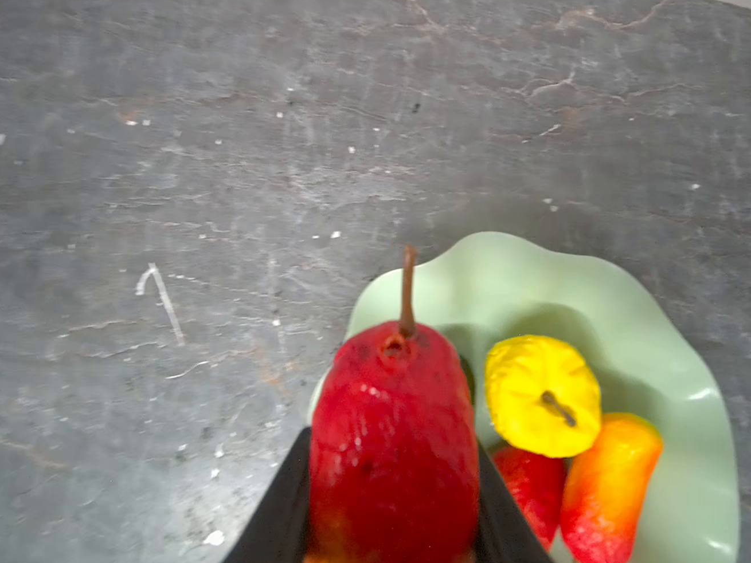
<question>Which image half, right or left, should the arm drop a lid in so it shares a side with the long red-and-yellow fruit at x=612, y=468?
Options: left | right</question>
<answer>right</answer>
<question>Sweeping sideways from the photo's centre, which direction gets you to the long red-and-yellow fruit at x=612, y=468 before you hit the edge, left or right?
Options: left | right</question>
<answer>right</answer>
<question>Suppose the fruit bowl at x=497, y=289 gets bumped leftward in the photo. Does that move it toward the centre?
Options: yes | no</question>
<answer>yes</answer>
